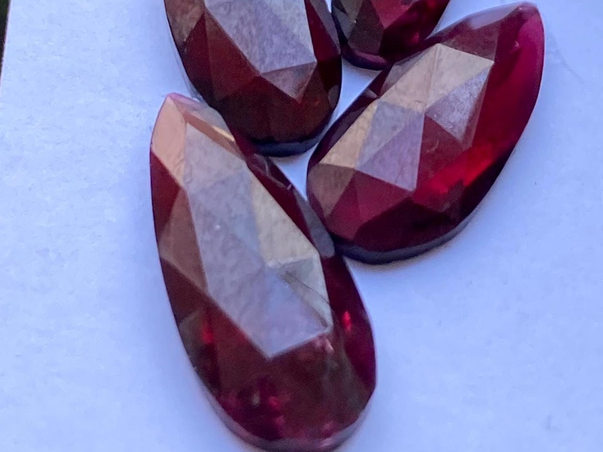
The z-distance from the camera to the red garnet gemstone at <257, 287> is 6.8 cm.
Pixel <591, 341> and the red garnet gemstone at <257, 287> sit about 1.6 cm from each other.
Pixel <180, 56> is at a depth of 7.6 cm.
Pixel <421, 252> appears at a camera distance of 7.4 cm.
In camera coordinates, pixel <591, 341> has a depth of 7.3 cm.
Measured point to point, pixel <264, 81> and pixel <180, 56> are 0.5 cm apart.
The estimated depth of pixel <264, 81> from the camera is 7.4 cm.
